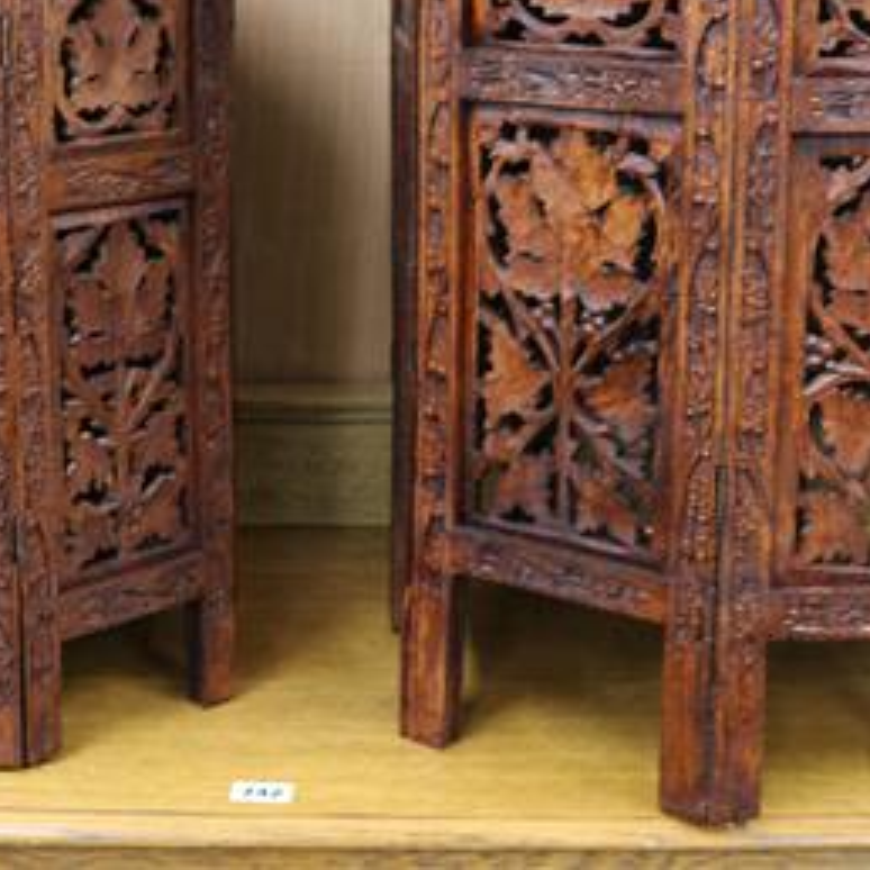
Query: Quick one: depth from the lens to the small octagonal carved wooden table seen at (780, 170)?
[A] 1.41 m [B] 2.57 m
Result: A
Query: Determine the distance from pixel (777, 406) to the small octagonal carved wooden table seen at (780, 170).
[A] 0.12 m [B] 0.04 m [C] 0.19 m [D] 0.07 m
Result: A
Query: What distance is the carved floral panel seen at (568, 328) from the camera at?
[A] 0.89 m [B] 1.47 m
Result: B
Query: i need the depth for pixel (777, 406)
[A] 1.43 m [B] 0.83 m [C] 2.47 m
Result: A
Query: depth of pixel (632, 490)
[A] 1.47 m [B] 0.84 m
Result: A
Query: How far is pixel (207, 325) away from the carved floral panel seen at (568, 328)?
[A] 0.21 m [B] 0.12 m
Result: A
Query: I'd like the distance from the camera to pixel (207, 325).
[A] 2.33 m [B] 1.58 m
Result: B
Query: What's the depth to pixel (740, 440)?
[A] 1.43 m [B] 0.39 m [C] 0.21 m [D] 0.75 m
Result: A
